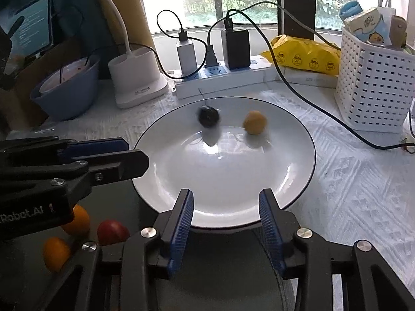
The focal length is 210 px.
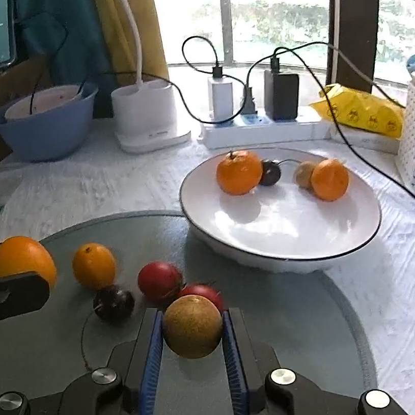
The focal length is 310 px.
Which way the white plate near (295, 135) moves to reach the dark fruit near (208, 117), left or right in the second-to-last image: left.
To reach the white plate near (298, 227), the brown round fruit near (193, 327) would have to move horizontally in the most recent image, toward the right.
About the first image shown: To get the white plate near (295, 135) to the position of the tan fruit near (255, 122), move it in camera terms 0.041 meters left, 0.016 meters up and 0.018 meters forward.
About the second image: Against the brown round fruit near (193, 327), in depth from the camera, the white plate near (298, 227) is farther.
